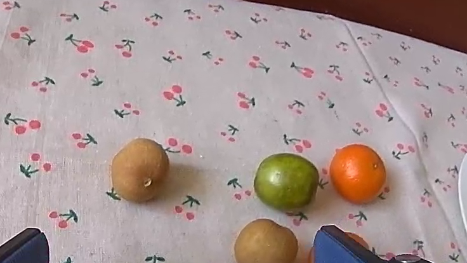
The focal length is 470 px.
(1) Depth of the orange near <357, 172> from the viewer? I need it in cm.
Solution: The depth is 24.2 cm.
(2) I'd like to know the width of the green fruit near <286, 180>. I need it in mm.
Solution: roughly 30 mm
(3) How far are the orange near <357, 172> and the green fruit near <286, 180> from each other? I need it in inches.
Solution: It comes to 1.9 in.
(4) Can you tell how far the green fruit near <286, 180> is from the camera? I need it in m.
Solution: It's roughly 0.221 m from the lens.
